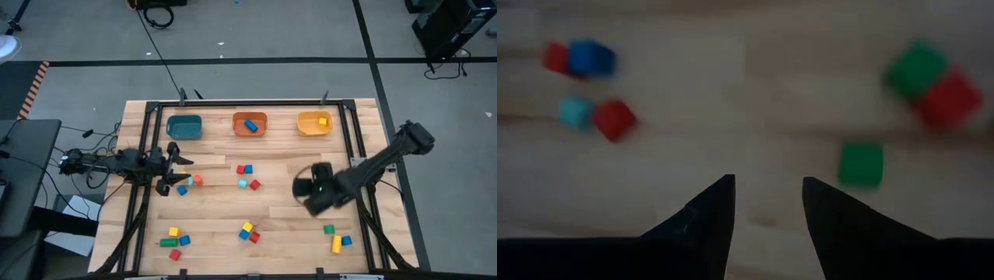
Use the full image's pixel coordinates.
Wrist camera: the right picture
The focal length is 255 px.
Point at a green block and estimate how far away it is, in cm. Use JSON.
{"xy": [860, 162], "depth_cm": 20.3}
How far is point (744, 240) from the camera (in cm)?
24.4
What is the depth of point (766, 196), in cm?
24.0
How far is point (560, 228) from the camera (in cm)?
30.1
